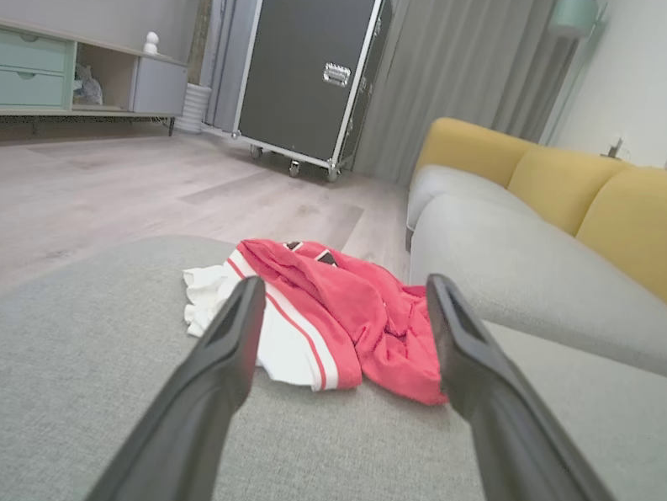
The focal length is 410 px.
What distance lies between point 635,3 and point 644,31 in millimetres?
386

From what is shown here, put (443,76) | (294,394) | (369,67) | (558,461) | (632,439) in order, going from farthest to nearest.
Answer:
1. (443,76)
2. (369,67)
3. (632,439)
4. (294,394)
5. (558,461)

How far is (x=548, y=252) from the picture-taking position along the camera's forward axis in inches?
39.44

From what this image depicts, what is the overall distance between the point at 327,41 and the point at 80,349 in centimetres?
255.6

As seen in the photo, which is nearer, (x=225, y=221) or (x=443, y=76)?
(x=225, y=221)

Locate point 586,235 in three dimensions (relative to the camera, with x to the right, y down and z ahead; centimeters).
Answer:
(95.8, -5.7, 152.4)

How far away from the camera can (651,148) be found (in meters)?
1.806

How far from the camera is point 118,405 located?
0.233 metres

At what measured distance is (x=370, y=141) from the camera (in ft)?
12.054

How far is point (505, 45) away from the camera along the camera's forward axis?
3287 millimetres

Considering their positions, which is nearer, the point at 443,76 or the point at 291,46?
the point at 291,46

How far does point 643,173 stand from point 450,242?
0.910 m

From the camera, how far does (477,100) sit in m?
3.426

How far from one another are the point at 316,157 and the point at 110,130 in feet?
4.229

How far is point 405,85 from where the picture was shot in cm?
350.1

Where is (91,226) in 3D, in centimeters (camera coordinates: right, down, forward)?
(-75.7, -7.6, 129.4)

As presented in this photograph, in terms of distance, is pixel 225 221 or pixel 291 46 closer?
pixel 225 221

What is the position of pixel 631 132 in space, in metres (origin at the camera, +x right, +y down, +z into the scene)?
(1.504, -0.596, 2.017)

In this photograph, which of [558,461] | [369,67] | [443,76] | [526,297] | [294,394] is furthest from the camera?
[443,76]

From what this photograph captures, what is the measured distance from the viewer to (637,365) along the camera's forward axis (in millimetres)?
651

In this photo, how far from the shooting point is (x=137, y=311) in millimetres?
326

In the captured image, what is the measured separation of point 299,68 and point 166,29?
1.118 meters

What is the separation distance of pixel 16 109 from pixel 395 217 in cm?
189.2
